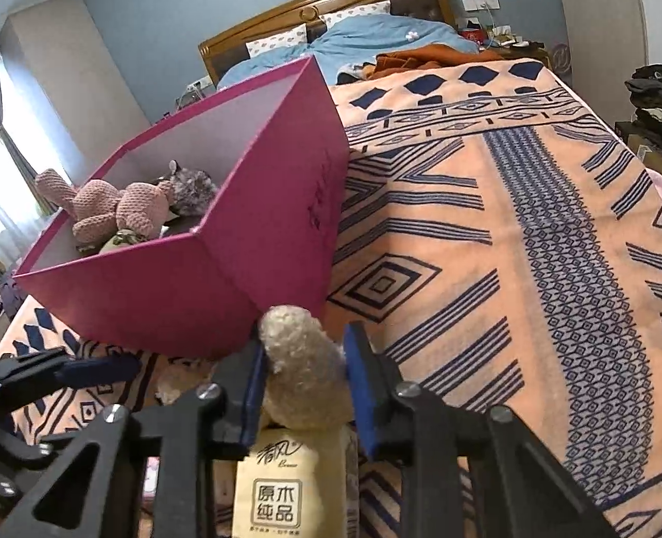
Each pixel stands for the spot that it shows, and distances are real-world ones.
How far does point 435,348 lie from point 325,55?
154.3 cm

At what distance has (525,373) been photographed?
0.125 meters

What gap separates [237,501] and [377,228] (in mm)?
191

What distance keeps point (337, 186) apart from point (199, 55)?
247.3 cm

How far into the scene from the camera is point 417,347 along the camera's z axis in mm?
157

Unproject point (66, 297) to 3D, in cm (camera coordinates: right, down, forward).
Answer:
(-19.4, 2.4, 17.3)

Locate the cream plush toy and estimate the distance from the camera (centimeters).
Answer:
(303, 371), 10.4 centimeters

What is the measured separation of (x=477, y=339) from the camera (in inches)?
5.76

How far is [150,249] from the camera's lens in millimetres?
106

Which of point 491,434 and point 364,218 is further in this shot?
point 364,218

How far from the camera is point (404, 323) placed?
0.168 meters

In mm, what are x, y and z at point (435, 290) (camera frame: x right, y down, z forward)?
(60, 13, 175)

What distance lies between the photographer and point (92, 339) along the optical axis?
9.73 inches

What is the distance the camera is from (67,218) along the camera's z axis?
10.20 inches

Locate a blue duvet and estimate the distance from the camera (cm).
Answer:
(370, 41), 124.3 cm

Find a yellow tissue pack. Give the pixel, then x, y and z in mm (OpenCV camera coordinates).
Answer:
(293, 495), at (-13, 91, 103)

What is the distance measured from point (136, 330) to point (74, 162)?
267.7cm

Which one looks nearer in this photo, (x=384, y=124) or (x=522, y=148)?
(x=522, y=148)

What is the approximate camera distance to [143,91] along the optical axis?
2.154 m

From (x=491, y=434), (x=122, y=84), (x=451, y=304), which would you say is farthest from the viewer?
(x=122, y=84)
